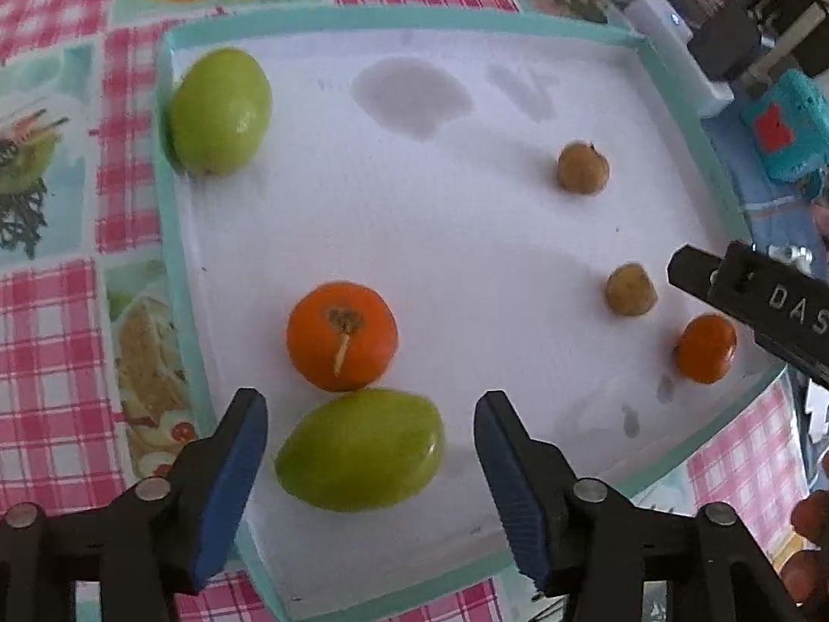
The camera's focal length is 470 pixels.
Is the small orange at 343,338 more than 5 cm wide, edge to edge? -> no
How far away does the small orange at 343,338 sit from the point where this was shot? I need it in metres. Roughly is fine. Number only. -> 0.14
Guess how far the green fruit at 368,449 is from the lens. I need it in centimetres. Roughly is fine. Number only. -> 13
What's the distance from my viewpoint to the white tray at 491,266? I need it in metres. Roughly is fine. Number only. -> 0.19
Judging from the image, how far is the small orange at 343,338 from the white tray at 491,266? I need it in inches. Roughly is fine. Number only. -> 3
